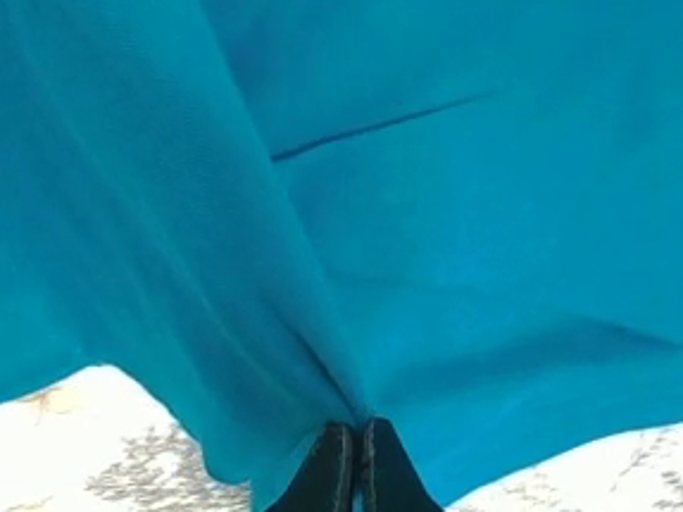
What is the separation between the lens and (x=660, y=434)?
28.6 cm

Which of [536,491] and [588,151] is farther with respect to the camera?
[536,491]

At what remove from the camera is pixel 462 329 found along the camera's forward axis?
0.253 metres

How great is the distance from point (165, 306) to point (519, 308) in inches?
4.07

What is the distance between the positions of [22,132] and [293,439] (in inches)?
3.28

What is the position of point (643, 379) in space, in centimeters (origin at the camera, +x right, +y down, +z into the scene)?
(8.8, 3.6, 26.8)

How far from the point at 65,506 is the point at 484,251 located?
0.454 ft

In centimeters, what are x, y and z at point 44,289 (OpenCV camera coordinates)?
(-6.7, 0.8, 21.3)

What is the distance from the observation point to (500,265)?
0.245 metres

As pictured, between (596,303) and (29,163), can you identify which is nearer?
(29,163)

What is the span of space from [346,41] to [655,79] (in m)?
0.078

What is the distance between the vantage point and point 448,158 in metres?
0.228

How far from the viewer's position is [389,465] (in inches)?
4.47

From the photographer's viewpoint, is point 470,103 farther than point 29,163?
Yes

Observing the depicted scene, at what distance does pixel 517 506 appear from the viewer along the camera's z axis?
290mm

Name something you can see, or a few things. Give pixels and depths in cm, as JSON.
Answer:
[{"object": "teal t-shirt", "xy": [555, 82], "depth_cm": 22.4}]

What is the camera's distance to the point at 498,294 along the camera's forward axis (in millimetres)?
249

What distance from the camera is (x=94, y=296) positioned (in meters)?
0.207
